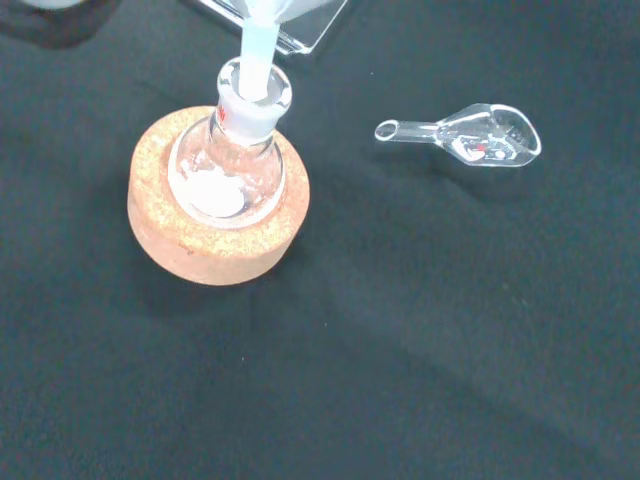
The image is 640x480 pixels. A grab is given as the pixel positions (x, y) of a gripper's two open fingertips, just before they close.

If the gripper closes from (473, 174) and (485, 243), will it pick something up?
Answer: No

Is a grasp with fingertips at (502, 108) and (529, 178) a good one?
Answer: Yes

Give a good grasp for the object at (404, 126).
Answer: [[450, 106], [465, 169]]

